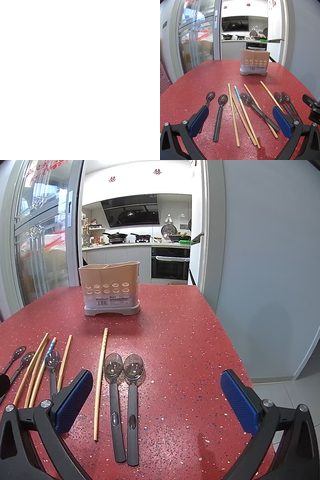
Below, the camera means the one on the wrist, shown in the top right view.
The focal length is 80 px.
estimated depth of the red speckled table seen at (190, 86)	12.0 inches.
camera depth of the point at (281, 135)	4.9 inches.
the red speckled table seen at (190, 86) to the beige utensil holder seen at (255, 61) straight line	13.5 inches.
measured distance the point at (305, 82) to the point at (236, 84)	31.3 inches.
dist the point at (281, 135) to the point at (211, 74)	17.0 inches.
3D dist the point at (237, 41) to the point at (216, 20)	57.5 inches.
